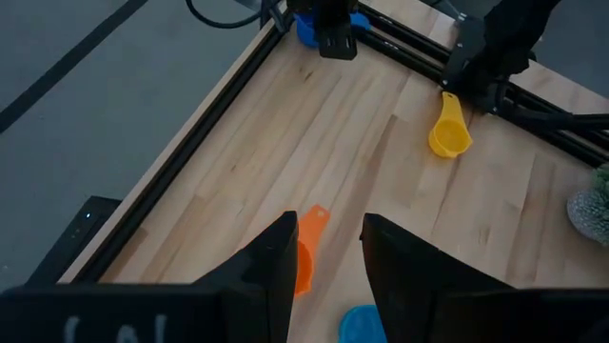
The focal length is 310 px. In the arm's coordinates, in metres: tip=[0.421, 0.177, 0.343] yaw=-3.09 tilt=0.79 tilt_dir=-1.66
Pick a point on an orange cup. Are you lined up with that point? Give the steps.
Orange cup: at (314, 222)
Where the gripper would land, going straight down: (278, 293)
Offset right in the picture ≈ 0.044 m
Offset up in the picture ≈ 0.089 m
Picture right, in the arm's axes = (cos(yaw), sin(yaw)) = (cos(-3.09), sin(-3.09)) = (-0.999, -0.052)
Picture up, in the arm's axes = (-sin(yaw), cos(yaw)) = (0.052, -0.999)
Move = offset right * picture right + offset up * picture up = 0.044 * (-0.999, -0.052) + 0.089 * (0.052, -0.999) = (-0.039, -0.091) m
Target = tip + move = (0.421, 0.177) + (-0.039, -0.091) = (0.382, 0.086) m
Distance to move = sqrt((-0.039)^2 + (-0.091)^2) = 0.099 m
Lined up (within 0.02 m)? 0.099 >= 0.02, so no
